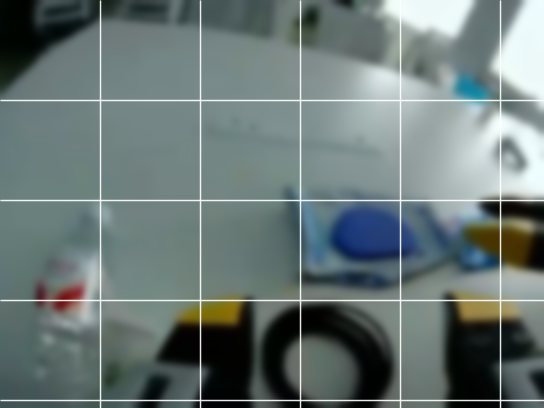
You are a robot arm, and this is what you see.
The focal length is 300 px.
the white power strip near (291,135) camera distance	46 centimetres
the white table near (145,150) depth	36 centimetres
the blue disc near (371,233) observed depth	33 centimetres
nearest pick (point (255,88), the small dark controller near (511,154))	Point (255,88)
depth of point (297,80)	65 centimetres
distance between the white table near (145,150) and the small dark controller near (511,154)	99 centimetres
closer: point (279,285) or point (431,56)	Point (279,285)
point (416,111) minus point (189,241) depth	44 centimetres
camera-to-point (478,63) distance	209 centimetres
